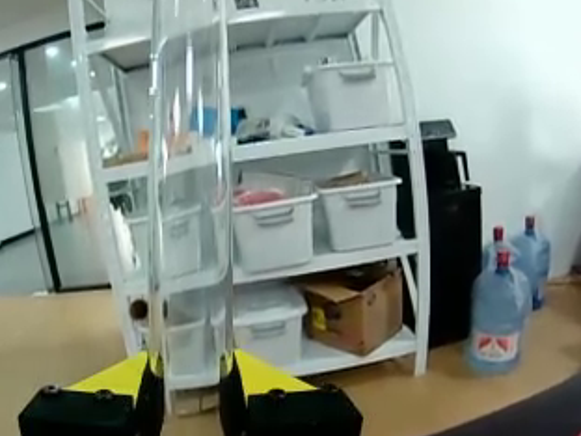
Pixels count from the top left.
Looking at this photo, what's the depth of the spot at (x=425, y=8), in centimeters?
175.8 cm
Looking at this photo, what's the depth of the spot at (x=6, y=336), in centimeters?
212.0 cm
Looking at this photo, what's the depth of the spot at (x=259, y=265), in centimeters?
131.5 cm
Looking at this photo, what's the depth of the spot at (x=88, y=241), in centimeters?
313.0 cm
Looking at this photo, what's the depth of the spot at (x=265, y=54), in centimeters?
171.9 cm
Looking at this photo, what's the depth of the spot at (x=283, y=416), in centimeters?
7.3 cm
